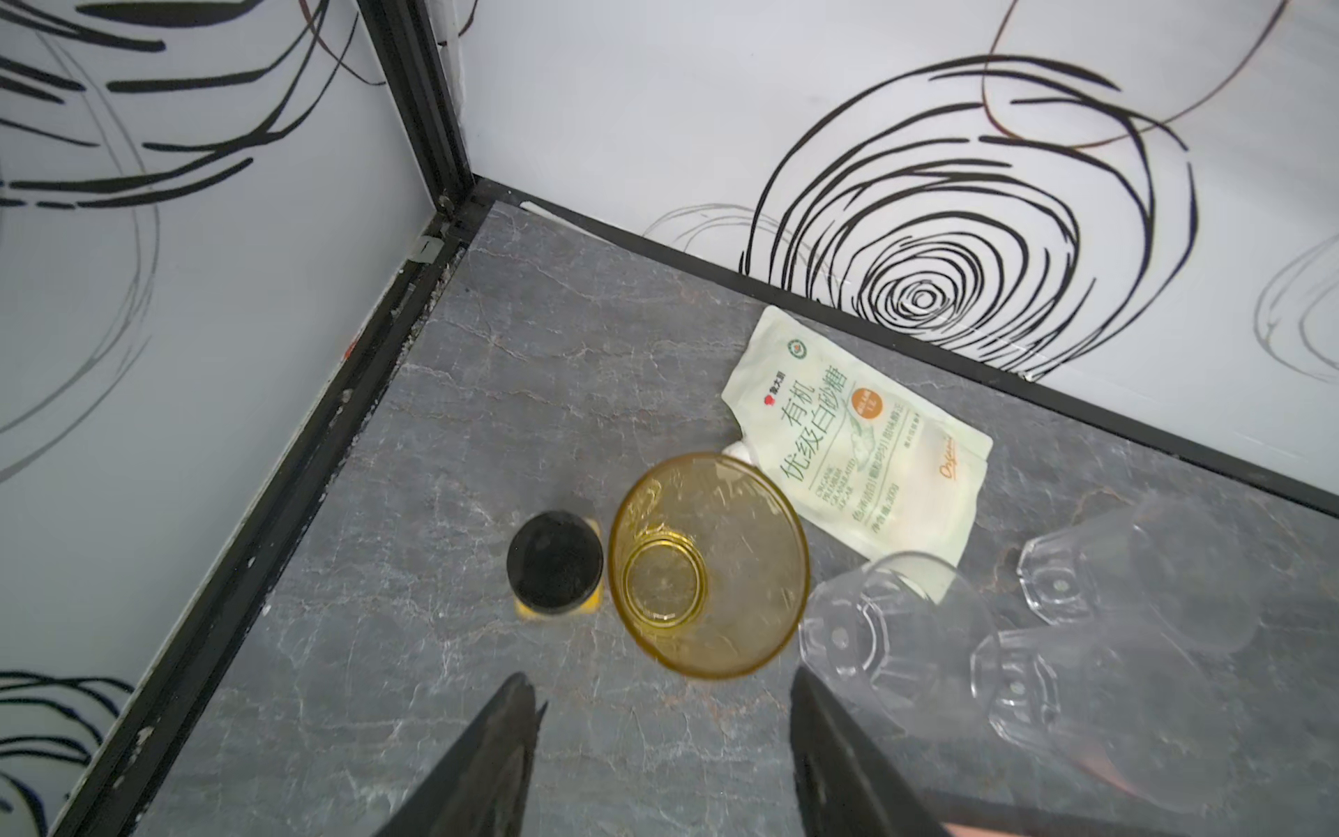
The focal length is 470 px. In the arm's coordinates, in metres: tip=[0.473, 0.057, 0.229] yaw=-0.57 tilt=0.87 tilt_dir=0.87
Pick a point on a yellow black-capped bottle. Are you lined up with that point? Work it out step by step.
Yellow black-capped bottle: at (556, 563)
Going straight down, the gripper lands at: (606, 655)
Gap right in the picture ≈ -0.029 m
Gap up in the picture ≈ 0.038 m
Picture right, in the arm's axes = (cos(yaw), sin(yaw)) = (cos(-0.57), sin(-0.57)) = (0.842, -0.540)
Picture up, in the arm's axes = (-sin(yaw), cos(yaw)) = (0.540, 0.842)
Move = gap right · picture right + gap up · picture up = -0.029 · (0.842, -0.540) + 0.038 · (0.540, 0.842) = (-0.004, 0.048) m
Goal = tip + move = (0.473, 0.057) + (-0.004, 0.048) = (0.469, 0.105) m
Distance to move = √((-0.004)² + 0.048²) = 0.048 m
Lined up (within 0.02 m)? 0.048 ≥ 0.02, so no
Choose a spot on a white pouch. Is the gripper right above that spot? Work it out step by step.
White pouch: at (853, 448)
Going straight down, the gripper lands at: (606, 655)
Gap right in the picture ≈ 0.182 m
Gap up in the picture ≈ 0.132 m
Picture right, in the arm's axes = (cos(yaw), sin(yaw)) = (cos(-0.57), sin(-0.57)) = (0.842, -0.540)
Picture up, in the arm's axes = (-sin(yaw), cos(yaw)) = (0.540, 0.842)
Move = gap right · picture right + gap up · picture up = 0.182 · (0.842, -0.540) + 0.132 · (0.540, 0.842) = (0.225, 0.013) m
Goal = tip + move = (0.473, 0.057) + (0.225, 0.013) = (0.698, 0.070) m
Distance to move = √(0.225² + 0.013²) = 0.225 m
Lined up (within 0.02 m)? 0.225 ≥ 0.02, so no
